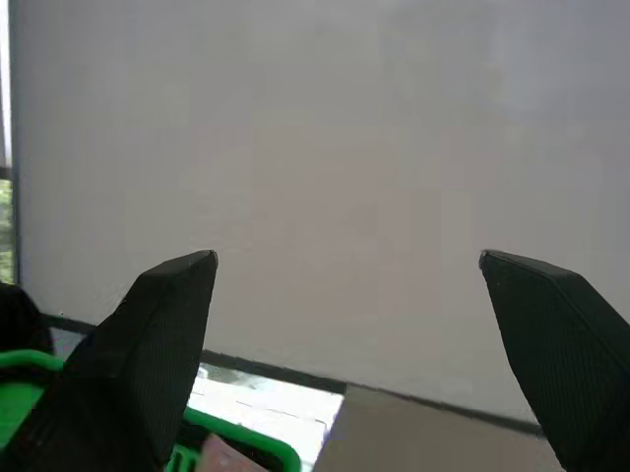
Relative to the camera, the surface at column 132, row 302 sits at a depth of 7.0 cm.
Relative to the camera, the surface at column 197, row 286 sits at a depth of 8.9 cm.
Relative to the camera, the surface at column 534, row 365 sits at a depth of 7.9 cm.
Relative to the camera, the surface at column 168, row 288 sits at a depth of 7.3 cm.
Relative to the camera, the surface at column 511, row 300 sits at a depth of 9.0 cm.
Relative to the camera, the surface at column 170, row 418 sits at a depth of 7.4 cm.
